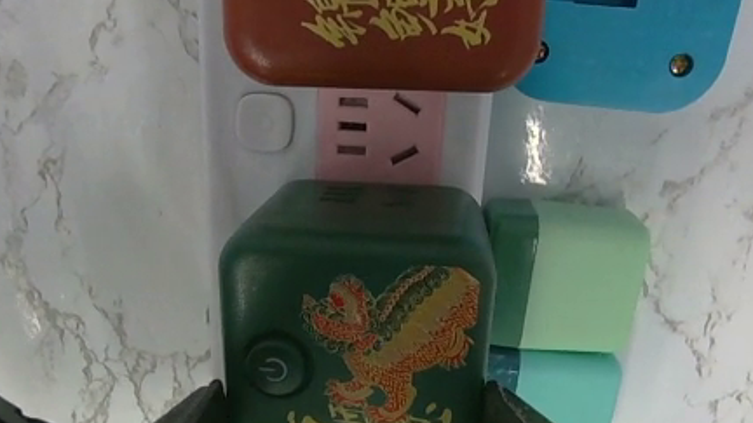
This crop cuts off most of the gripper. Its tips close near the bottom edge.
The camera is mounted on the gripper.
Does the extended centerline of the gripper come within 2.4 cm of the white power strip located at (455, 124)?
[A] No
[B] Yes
[A]
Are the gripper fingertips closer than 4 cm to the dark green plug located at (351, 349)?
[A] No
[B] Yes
[B]
